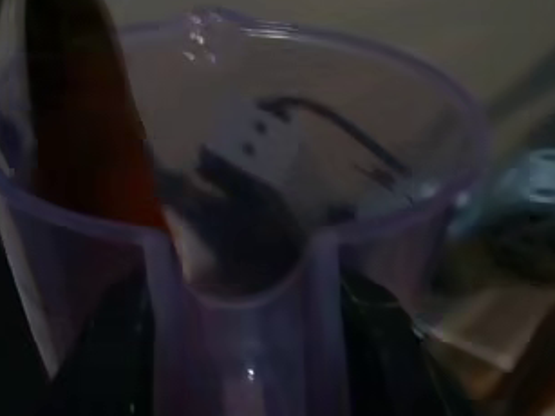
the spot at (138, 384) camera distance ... 7.0 centimeters
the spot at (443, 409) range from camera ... 7.3 centimeters
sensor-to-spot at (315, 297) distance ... 8.5 centimeters
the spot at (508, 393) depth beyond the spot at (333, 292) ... 115.8 centimeters
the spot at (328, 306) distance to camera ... 8.4 centimeters
